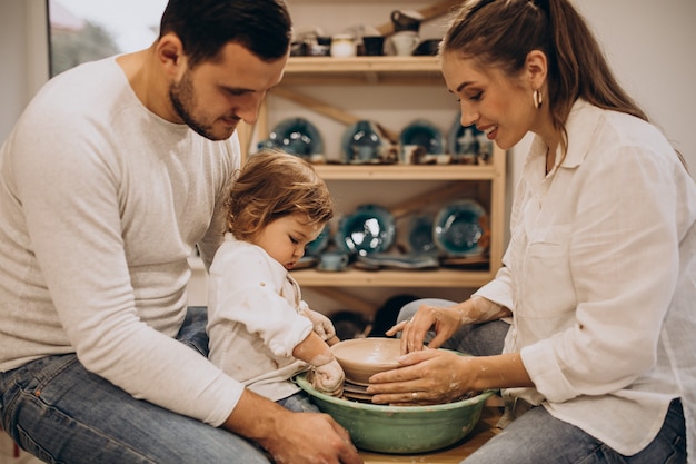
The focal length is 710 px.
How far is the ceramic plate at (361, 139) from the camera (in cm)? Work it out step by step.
Endpoints: (341, 147), (387, 147)
Actual size: about 24.0 cm
Size in pixels = 387 - 341 = 46 px
Distance = focal length * actual size / size in pixels = 710 * 24.0 / 46 = 370.4 cm
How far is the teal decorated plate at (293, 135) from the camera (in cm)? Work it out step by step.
Endpoints: (272, 129), (324, 150)
Actual size: about 30.0 cm
Size in pixels = sqrt((324 - 272)^2 + (150 - 129)^2) = 56 px
Distance = focal length * actual size / size in pixels = 710 * 30.0 / 56 = 380.4 cm
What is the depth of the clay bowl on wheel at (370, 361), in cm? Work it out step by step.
Endpoints: (330, 349), (401, 349)
Actual size: about 16.7 cm
Size in pixels = 401 - 330 = 71 px
Distance = focal length * actual size / size in pixels = 710 * 16.7 / 71 = 167.0 cm
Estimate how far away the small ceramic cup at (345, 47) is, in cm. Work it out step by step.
Endpoints: (330, 45), (357, 45)
Actual size: about 12.8 cm
Size in pixels = 357 - 330 = 27 px
Distance = focal length * actual size / size in pixels = 710 * 12.8 / 27 = 336.6 cm
